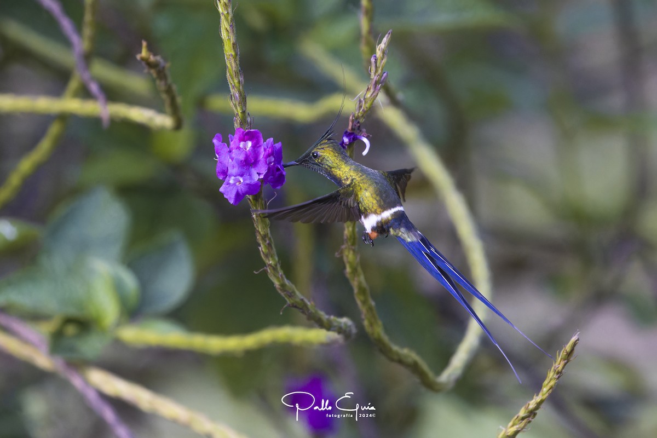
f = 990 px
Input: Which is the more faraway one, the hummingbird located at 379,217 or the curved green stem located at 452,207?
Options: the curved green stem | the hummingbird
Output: the curved green stem
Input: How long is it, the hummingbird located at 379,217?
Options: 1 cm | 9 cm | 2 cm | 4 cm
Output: 9 cm
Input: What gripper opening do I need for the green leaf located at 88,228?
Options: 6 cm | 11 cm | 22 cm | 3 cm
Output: 3 cm
